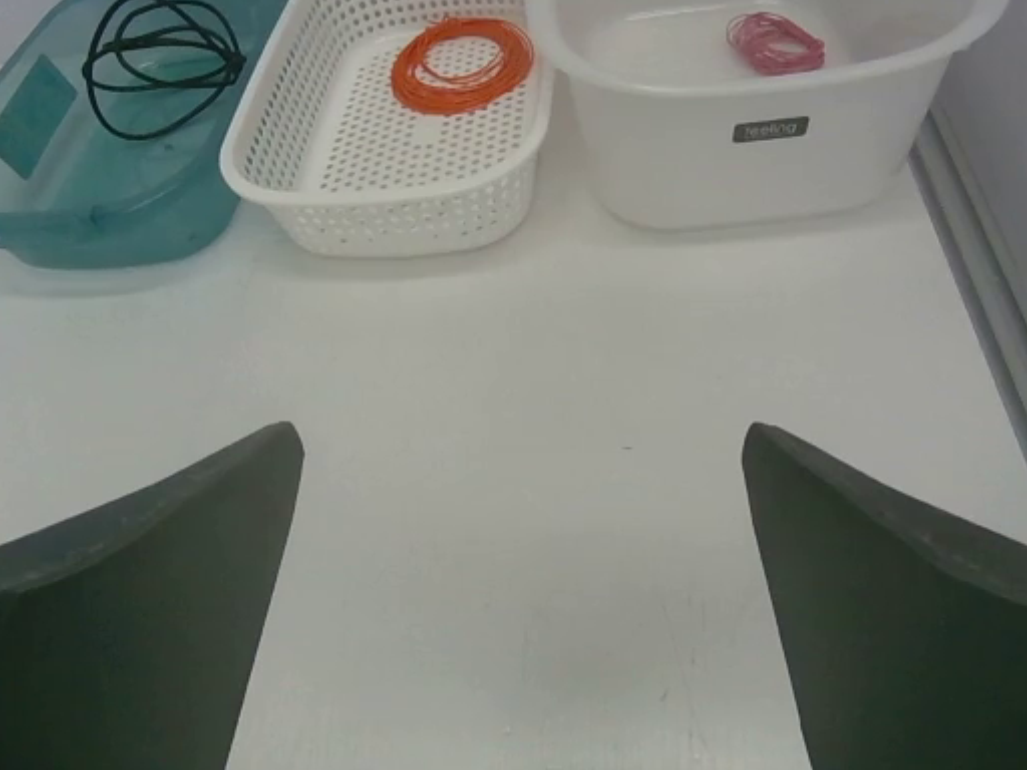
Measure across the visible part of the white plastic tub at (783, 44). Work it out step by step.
True size ≈ 24.8 cm
Edges: (538, 44), (967, 44)
Size in pixels = 967 - 538 = 429 px
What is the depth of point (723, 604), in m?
0.41
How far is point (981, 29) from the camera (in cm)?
44.3
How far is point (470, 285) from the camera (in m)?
0.57
